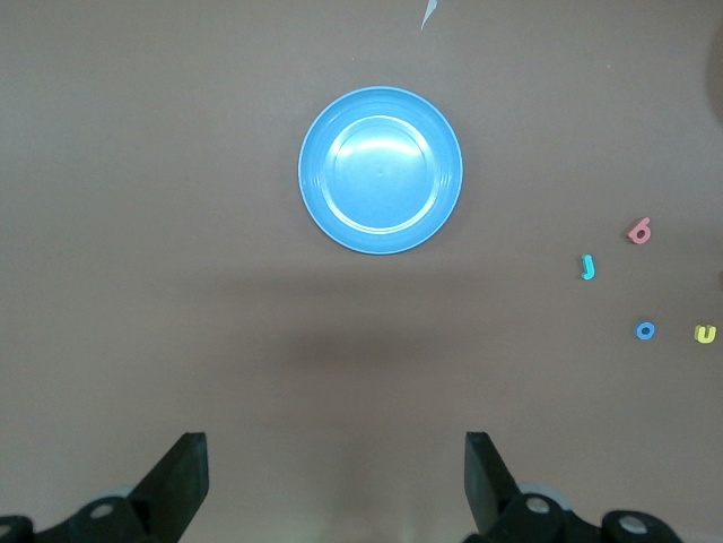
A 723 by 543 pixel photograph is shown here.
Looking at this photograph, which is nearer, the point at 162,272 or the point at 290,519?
the point at 162,272

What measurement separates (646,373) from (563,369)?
120 mm

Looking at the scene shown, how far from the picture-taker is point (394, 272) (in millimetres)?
575

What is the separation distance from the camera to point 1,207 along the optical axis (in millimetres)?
552

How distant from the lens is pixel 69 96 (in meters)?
0.526

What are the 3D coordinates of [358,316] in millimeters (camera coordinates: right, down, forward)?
(-8, 53, 587)

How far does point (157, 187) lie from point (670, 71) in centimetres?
64.8

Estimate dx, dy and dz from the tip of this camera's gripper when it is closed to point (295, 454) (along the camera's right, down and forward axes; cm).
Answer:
(-9.0, 19.2, 46.2)

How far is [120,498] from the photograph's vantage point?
10.7 centimetres

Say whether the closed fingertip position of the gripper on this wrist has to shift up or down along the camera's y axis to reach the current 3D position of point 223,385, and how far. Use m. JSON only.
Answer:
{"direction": "down", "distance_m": 0.088}

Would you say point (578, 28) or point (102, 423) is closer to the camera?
point (578, 28)

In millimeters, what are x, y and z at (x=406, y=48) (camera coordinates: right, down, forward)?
(49, -272, 520)

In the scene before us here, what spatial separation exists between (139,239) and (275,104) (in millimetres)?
245

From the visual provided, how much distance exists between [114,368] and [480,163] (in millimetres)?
560

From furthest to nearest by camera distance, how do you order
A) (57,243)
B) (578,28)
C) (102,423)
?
(102,423), (57,243), (578,28)

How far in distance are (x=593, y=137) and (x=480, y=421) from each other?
0.405 meters

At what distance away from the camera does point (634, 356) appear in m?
0.605

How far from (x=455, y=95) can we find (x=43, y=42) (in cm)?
49.3

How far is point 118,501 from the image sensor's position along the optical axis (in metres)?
0.107

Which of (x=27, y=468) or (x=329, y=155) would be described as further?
(x=27, y=468)

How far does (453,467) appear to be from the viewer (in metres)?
0.633

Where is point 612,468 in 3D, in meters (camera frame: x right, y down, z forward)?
(0.365, 0.283, 0.639)

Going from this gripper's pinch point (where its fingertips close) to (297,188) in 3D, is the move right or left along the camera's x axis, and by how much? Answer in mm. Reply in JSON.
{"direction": "left", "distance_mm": 75}

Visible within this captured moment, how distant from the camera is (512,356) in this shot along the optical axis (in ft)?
1.973

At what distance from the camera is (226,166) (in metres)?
0.545

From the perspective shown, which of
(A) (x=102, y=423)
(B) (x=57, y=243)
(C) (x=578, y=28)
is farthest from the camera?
(A) (x=102, y=423)

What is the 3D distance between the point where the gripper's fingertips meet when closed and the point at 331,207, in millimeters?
414
